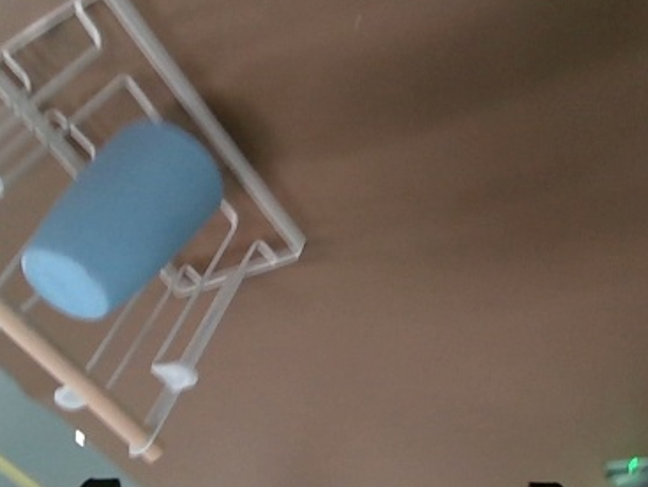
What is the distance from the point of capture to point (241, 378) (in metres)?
0.666

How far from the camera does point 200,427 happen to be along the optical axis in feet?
2.467

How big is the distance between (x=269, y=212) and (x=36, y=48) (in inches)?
7.54

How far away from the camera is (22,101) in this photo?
502 millimetres

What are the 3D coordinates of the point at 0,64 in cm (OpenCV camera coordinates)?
(-22.4, -12.5, 48.8)

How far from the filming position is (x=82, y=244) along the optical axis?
364 millimetres

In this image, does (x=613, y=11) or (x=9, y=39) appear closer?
(x=613, y=11)

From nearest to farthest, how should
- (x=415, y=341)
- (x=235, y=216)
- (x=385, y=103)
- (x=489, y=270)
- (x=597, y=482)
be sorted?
(x=385, y=103) < (x=489, y=270) < (x=235, y=216) < (x=415, y=341) < (x=597, y=482)

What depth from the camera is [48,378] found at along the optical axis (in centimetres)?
76.5

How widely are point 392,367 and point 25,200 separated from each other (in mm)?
338

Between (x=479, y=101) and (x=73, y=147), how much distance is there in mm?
304

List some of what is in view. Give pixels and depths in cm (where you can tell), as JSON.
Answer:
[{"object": "light-blue cup", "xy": [120, 221], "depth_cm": 38.0}, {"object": "white wire rack", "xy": [210, 120]}]

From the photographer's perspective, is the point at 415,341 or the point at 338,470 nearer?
the point at 415,341

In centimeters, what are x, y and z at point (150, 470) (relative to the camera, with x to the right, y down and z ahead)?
(-21.0, 27.7, 85.4)

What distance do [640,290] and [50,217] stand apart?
14.90 inches

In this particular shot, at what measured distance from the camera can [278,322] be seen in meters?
0.594

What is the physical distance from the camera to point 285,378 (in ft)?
2.116

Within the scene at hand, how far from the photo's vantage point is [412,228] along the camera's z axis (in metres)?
0.482
